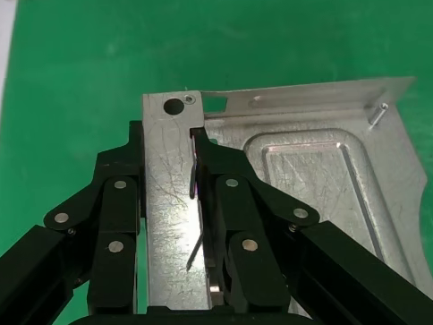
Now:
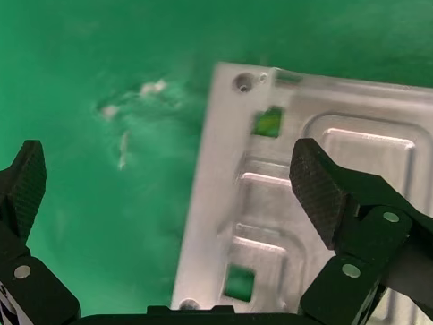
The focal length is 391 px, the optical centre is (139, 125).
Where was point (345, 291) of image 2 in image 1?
on the gripper
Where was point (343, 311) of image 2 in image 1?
on the gripper
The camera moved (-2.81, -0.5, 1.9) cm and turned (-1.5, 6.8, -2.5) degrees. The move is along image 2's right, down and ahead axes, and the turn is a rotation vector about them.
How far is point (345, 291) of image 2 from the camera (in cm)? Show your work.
Match in image 1: it moves with the camera, so can't triangulate
Depth by eye ≈ 7.9 cm
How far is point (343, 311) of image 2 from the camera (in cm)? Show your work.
Match in image 1: it moves with the camera, so can't triangulate
Depth by eye ≈ 7.5 cm
